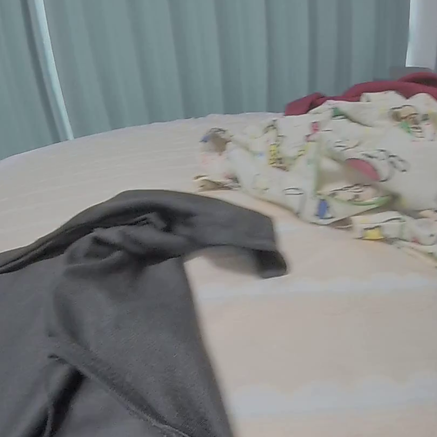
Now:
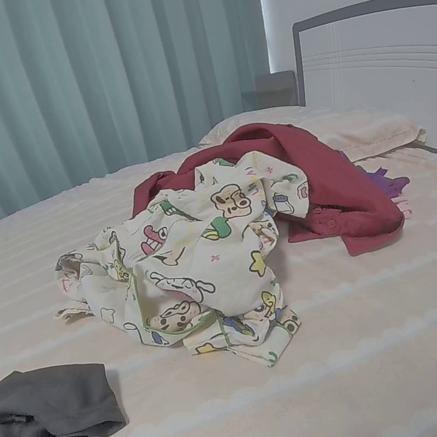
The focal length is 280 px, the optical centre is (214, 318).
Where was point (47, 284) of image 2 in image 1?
[172, 168]
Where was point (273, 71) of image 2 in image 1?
[409, 64]
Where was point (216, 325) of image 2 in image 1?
[392, 212]
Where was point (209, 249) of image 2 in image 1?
[403, 135]
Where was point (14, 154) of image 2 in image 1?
[135, 78]
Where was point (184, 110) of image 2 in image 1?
[313, 79]
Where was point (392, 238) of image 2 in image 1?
out of view
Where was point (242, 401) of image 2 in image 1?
[416, 283]
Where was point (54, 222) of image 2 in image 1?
[174, 135]
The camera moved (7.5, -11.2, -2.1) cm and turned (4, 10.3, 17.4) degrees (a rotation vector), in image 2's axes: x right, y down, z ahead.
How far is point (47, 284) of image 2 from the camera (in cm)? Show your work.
In image 1: (172, 168)
Lens distortion: too large to triangulate
Estimated depth: about 41.7 cm
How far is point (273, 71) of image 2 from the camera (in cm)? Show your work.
In image 1: (409, 64)
Lens distortion: too large to triangulate
Estimated depth: about 113.1 cm
